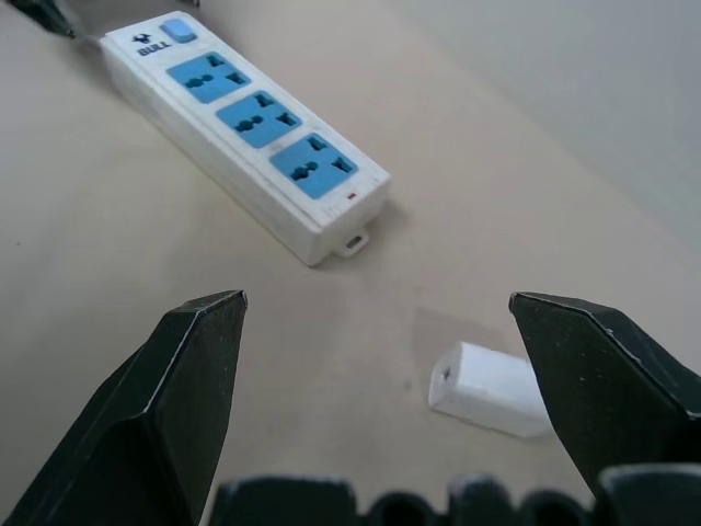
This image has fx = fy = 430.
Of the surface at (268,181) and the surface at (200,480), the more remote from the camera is the surface at (268,181).
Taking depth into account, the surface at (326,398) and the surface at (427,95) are 25.1 cm apart.
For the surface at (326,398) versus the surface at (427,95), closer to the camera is the surface at (326,398).
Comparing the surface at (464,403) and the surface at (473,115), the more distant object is the surface at (473,115).
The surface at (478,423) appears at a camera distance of 19.9 cm.
